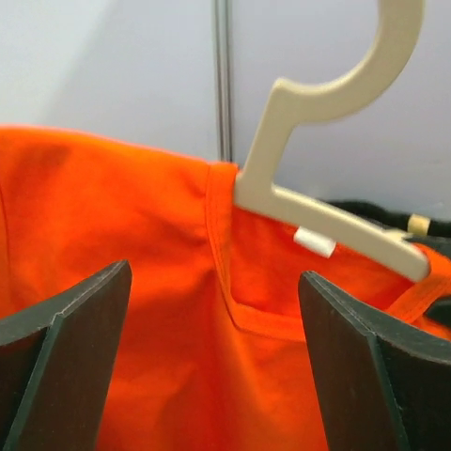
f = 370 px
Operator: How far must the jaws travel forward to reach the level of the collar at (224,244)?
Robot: Projected onto the approach axis, the distance from the fingertips to the collar at (224,244) comes to 0.035 metres.
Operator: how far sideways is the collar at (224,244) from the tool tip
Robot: Laterally, the collar at (224,244) lies away from the gripper tips by 0.005 metres to the right.
